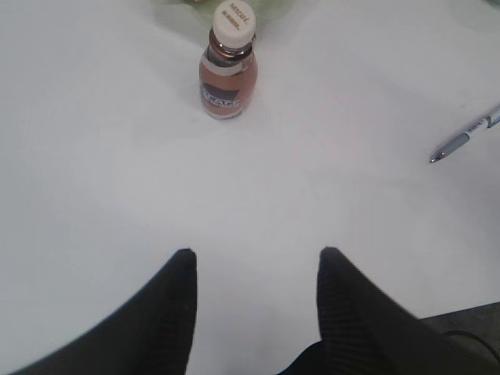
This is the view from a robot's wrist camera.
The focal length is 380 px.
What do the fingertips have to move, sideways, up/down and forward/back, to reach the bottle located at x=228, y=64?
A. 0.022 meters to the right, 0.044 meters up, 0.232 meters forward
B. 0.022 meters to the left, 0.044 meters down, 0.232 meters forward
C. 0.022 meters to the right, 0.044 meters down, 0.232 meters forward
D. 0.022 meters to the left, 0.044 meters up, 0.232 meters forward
D.
